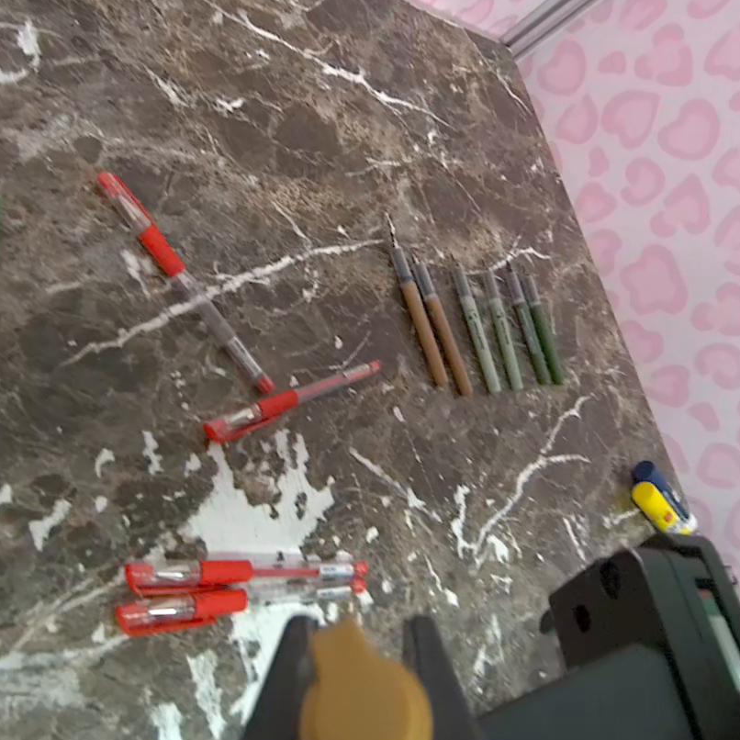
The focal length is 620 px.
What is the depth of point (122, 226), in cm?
34.6
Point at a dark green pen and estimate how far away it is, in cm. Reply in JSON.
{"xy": [522, 311], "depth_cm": 62.8}
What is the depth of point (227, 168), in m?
0.416
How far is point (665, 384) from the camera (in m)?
0.837
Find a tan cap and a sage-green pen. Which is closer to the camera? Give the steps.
Tan cap: pixel (364, 717), depth ~ 6.1 cm
Sage-green pen: pixel (467, 300), depth ~ 55.7 cm
Comparison: 6.1 < 55.7
Answer: tan cap
